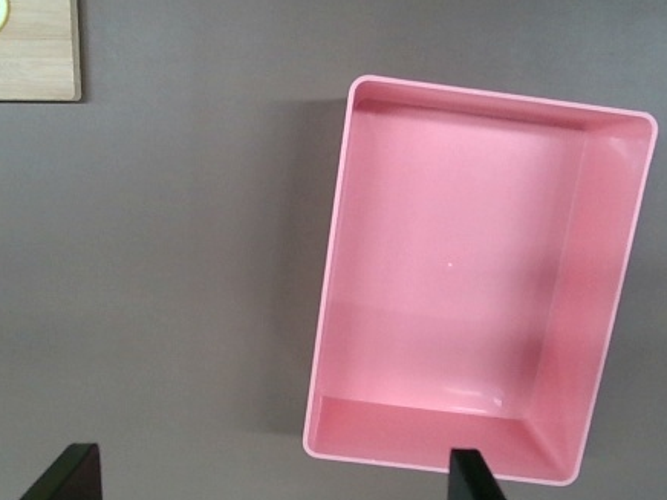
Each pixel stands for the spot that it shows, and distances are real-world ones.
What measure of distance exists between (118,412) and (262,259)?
0.222 metres

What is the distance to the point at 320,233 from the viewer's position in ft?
1.877

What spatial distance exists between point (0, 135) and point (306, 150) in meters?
0.291

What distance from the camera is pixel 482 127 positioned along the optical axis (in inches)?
21.78

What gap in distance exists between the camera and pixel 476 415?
1.997 ft

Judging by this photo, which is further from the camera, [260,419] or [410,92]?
[260,419]

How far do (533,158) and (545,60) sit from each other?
8.9 centimetres

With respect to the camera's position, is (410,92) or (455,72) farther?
(455,72)

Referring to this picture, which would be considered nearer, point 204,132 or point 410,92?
point 410,92

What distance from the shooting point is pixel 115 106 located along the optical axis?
0.546 m

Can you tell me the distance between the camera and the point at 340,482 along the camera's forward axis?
624mm

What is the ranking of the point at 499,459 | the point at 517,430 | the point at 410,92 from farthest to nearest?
the point at 517,430 → the point at 499,459 → the point at 410,92

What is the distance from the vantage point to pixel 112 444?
612 mm

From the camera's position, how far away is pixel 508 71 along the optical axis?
1.791 feet

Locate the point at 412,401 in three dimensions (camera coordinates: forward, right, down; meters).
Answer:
(0.606, 0.080, 0.154)

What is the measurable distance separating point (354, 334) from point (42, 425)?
1.113 feet

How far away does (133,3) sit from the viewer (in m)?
0.529

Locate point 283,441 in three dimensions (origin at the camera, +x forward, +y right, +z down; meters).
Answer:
(0.614, -0.052, 0.198)

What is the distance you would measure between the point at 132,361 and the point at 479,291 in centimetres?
35.4

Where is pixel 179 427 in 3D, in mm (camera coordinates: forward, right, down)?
(609, -159, 184)

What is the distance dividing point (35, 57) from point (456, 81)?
38.4 centimetres

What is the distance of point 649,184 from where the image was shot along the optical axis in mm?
568

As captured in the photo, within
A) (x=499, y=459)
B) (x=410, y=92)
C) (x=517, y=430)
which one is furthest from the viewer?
(x=517, y=430)
